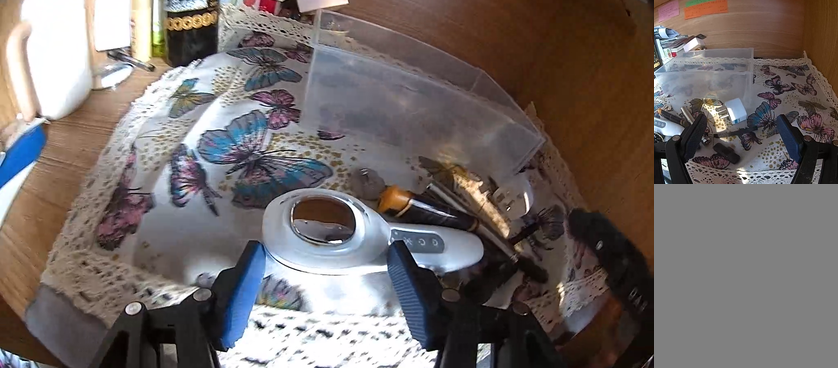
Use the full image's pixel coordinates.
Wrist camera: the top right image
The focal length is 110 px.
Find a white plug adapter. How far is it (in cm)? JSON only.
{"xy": [734, 110], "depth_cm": 17.9}
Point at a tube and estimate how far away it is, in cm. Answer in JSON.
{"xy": [671, 115], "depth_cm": 18.7}
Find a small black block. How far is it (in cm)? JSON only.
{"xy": [726, 152], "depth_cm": 14.2}
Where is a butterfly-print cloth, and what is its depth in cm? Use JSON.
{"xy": [779, 84], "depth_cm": 28.4}
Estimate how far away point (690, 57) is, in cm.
37.6
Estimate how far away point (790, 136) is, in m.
0.076
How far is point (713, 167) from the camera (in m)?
0.123
